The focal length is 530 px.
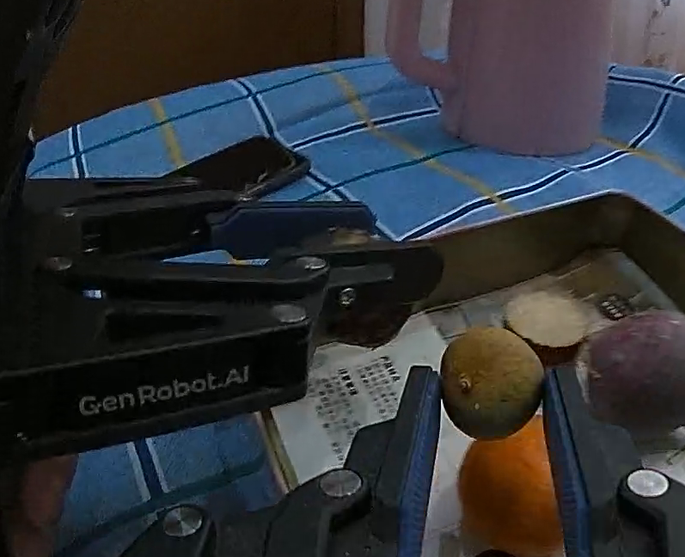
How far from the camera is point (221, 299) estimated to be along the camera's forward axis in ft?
0.35

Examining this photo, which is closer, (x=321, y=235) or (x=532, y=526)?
(x=532, y=526)

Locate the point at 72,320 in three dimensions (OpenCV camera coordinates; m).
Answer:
(-0.050, 0.008, 0.088)

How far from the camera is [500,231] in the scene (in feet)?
0.73

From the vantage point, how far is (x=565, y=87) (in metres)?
0.35

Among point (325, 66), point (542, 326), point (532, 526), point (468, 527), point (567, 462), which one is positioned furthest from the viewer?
point (325, 66)

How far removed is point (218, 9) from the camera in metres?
0.94

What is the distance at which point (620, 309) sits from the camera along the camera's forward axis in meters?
0.23

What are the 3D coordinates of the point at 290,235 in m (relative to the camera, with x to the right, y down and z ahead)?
(-0.018, -0.014, 0.174)

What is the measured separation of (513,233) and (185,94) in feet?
1.09

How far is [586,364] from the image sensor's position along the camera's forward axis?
169 mm

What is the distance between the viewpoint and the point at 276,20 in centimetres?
97.6

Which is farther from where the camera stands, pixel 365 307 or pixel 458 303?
pixel 458 303

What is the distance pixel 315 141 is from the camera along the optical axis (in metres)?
0.40

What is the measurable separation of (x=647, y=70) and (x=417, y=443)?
459mm

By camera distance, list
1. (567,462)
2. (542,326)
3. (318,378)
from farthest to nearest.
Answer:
1. (318,378)
2. (542,326)
3. (567,462)

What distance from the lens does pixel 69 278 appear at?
0.339 feet

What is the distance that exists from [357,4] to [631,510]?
107.6 cm

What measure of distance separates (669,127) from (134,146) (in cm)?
43.5

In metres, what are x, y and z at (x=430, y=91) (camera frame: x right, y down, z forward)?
(0.076, -0.172, 0.462)

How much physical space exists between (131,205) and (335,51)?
995mm

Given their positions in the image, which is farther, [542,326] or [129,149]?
[129,149]

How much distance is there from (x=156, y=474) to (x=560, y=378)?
151mm
